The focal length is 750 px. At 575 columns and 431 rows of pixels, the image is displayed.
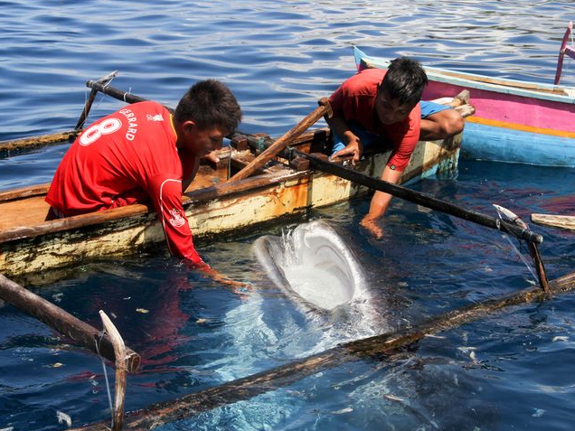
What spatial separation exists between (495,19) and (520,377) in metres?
14.6

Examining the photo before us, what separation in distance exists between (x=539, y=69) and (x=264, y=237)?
8.87 metres

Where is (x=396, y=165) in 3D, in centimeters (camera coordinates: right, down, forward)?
(98, -45, 674)

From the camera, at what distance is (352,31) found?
16.1m

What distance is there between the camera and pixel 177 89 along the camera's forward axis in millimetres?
11343

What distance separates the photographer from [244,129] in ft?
32.9

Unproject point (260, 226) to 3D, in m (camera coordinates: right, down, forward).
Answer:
(-0.23, 0.09, 6.58)

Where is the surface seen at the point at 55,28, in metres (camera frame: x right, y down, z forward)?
(-4.49, -3.62, 14.57)

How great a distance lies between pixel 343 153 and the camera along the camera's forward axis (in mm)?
6841

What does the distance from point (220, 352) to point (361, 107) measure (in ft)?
9.85

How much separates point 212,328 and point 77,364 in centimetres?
95

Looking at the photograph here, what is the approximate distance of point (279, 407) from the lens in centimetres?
427

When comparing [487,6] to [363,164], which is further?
[487,6]

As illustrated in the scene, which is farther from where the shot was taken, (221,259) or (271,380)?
(221,259)

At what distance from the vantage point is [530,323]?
17.5ft

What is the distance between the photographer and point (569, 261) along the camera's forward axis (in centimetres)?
641

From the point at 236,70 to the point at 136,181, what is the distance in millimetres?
7918

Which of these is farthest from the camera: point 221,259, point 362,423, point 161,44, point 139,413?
point 161,44

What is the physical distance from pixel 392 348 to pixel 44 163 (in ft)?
16.9

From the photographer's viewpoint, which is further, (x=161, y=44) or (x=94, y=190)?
(x=161, y=44)

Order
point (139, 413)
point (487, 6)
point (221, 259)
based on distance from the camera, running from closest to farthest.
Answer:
point (139, 413), point (221, 259), point (487, 6)

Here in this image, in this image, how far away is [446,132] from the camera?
292 inches

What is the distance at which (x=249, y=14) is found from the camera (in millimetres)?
17142
